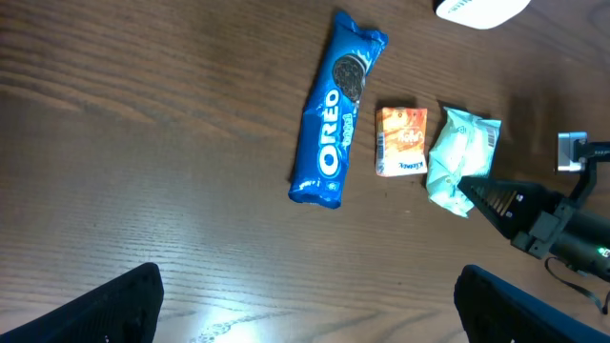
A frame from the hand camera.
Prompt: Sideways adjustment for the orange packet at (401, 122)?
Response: Close to 101 millimetres right.

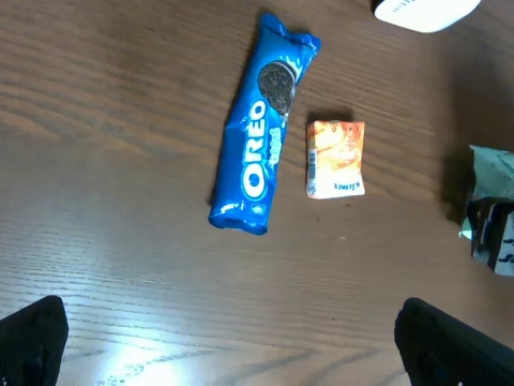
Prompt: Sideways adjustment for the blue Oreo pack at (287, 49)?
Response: Close to 52 millimetres right.

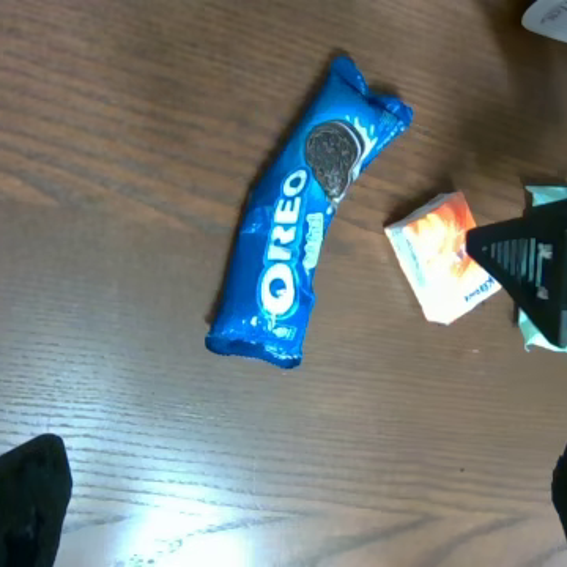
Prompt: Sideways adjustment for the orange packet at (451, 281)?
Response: Close to 93 millimetres right.

